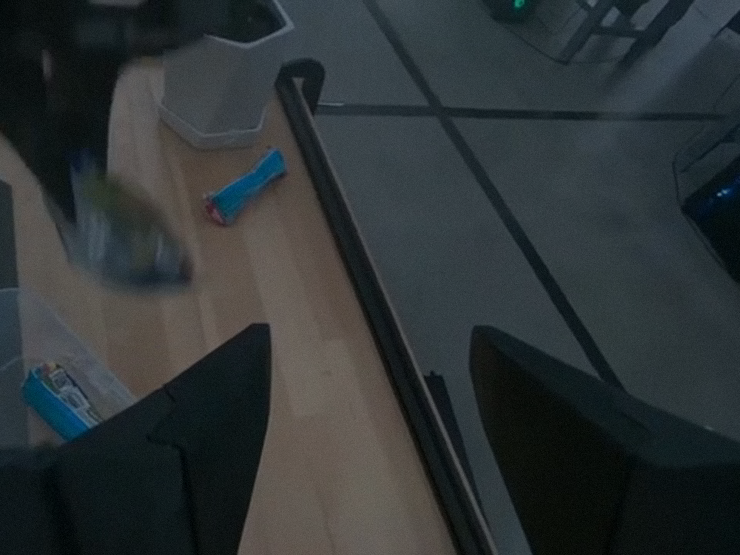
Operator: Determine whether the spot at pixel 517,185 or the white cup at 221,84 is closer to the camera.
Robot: the white cup at 221,84
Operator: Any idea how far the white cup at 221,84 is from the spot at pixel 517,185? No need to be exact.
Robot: 1.88m
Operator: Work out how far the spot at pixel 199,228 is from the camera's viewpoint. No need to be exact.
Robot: 0.51m
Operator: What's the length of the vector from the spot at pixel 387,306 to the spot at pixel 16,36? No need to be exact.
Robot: 0.39m
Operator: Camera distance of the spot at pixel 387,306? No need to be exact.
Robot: 0.52m
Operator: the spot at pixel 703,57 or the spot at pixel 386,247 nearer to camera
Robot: the spot at pixel 386,247
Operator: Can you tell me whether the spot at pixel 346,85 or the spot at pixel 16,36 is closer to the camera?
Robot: the spot at pixel 16,36
